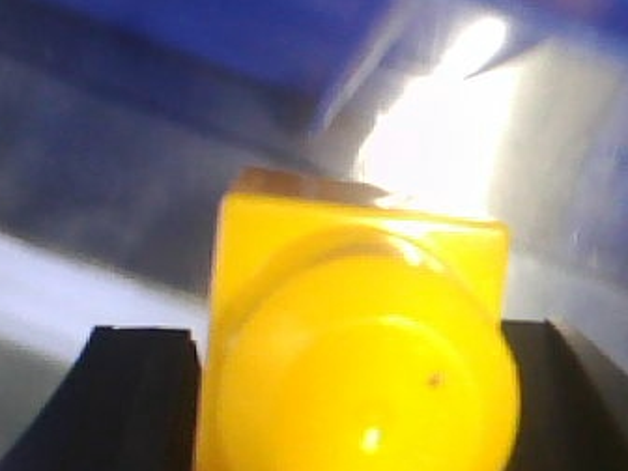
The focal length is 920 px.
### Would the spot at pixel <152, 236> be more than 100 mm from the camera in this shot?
Yes

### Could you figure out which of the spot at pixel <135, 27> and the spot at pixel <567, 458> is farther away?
Of the pair the spot at pixel <135, 27> and the spot at pixel <567, 458>, the one farther out is the spot at pixel <135, 27>.

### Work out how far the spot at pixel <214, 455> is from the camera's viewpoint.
The spot at pixel <214, 455> appears at a camera distance of 97 mm.

